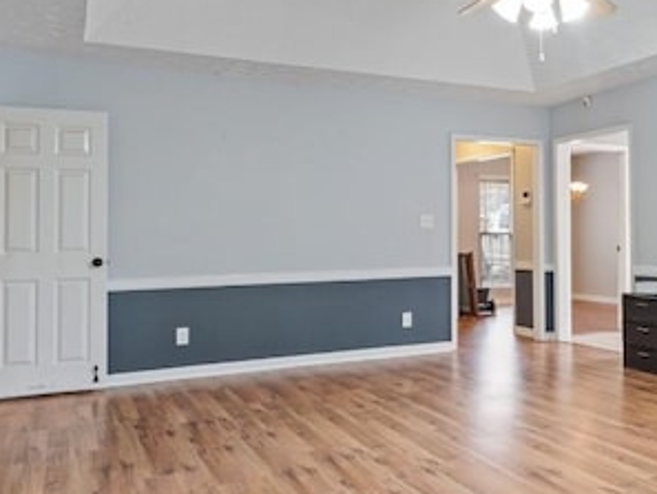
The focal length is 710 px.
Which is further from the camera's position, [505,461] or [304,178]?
[304,178]

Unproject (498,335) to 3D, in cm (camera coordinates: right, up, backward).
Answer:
(194, -100, -783)

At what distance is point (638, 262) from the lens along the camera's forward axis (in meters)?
5.96

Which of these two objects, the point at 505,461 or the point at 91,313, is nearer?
the point at 505,461

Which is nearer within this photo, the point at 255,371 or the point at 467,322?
the point at 255,371

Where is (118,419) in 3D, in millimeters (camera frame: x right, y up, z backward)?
(-1269, -1077, -4737)

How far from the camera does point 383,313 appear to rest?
657 cm

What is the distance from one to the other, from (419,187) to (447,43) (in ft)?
4.51

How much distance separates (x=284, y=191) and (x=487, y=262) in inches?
265

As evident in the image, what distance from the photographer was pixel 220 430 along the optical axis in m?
4.33

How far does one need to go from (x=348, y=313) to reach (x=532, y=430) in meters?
2.72

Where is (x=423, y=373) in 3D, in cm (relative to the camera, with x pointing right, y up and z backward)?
(79, -103, -577)

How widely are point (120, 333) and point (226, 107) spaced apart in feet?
6.47

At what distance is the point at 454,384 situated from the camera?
528cm

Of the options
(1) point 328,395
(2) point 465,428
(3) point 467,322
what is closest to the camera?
(2) point 465,428

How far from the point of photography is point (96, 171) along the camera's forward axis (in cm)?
558

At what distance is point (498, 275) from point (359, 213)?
6460 mm

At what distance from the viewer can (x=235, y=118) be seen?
20.0 feet

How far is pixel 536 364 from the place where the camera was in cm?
594

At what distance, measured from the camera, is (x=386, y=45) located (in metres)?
5.84

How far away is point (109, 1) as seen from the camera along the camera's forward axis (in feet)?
15.9

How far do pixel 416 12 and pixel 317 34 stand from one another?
84cm

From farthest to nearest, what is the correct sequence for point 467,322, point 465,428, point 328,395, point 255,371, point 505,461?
1. point 467,322
2. point 255,371
3. point 328,395
4. point 465,428
5. point 505,461
